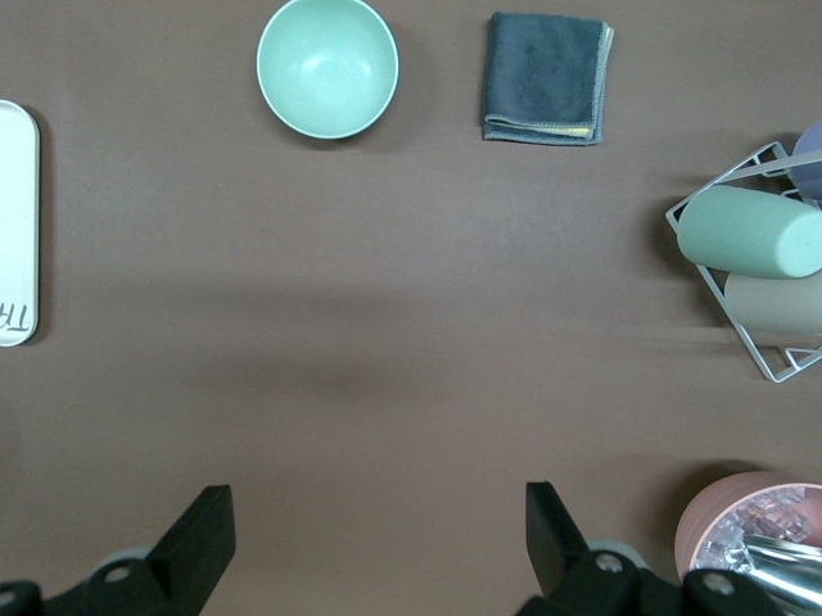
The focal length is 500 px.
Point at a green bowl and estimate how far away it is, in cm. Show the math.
Location: (326, 51)
Edges: (257, 69), (397, 69)
Apparent size = 397 − 257 = 140 px
Real size ≈ 13.5 cm
Distance from the camera = focal length × real size / apparent size = 500 × 13.5 / 140 = 48.2 cm
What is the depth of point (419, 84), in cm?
52.1
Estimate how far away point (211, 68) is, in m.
0.52
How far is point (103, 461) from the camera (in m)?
0.58
